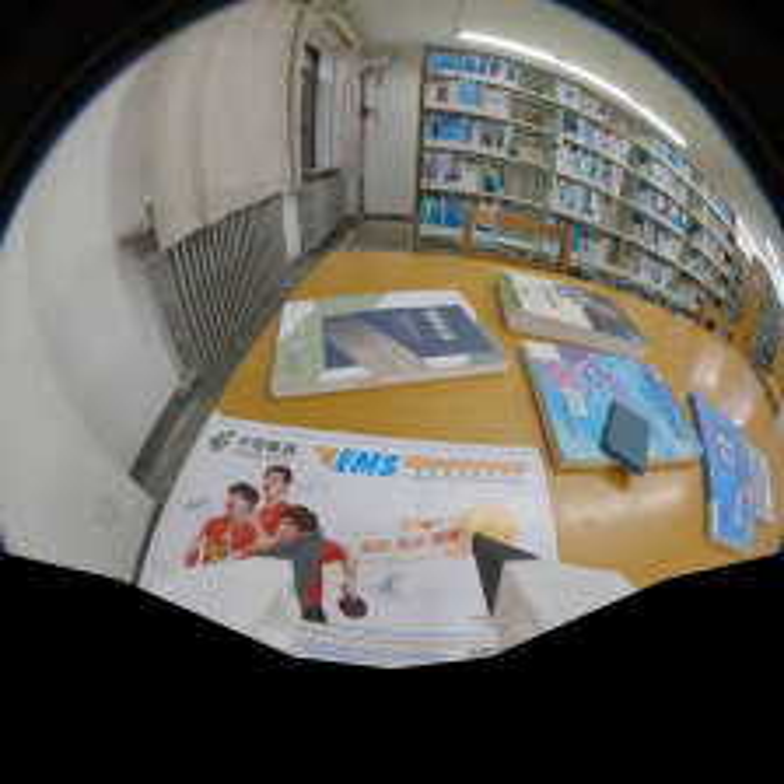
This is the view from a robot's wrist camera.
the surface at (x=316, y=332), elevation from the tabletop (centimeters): 1.6
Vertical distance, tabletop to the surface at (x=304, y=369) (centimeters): 1.5
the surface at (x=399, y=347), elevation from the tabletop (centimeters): 1.5
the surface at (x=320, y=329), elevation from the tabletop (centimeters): 1.6
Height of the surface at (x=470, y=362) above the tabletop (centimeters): 1.6
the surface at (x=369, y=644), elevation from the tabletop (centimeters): 0.0
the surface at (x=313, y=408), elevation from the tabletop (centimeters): 0.0
